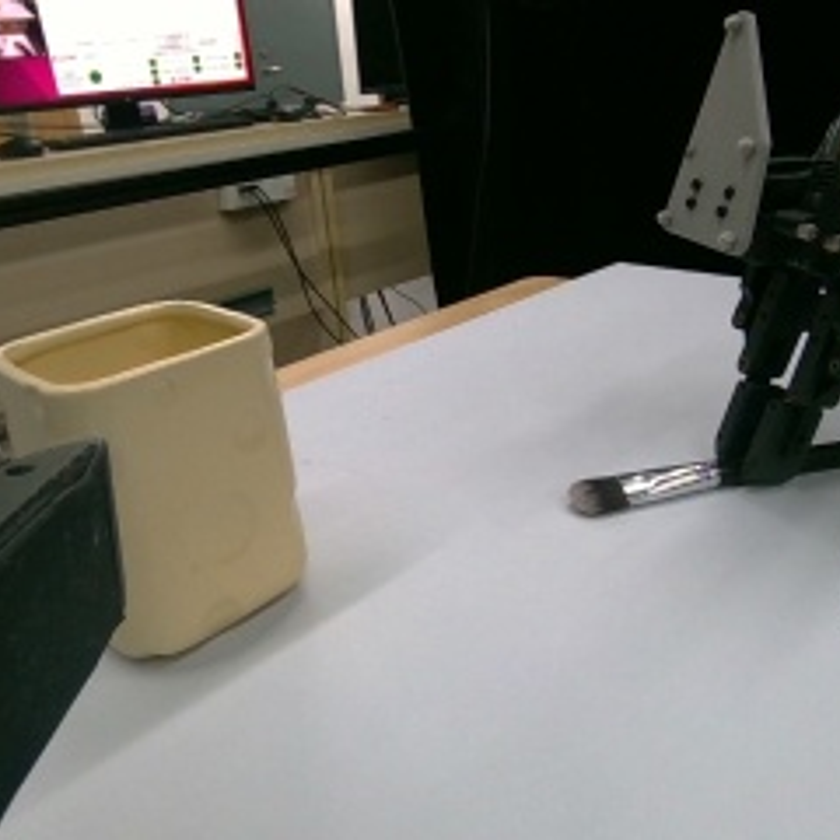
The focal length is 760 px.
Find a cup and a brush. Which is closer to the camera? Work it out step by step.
Cup: pixel (155, 474), depth ≈ 24.7 cm
Brush: pixel (649, 484), depth ≈ 34.2 cm
Comparison: 24.7 < 34.2
Closer: cup
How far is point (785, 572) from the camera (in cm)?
28.8
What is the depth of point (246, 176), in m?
1.280
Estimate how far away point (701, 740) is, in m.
0.221
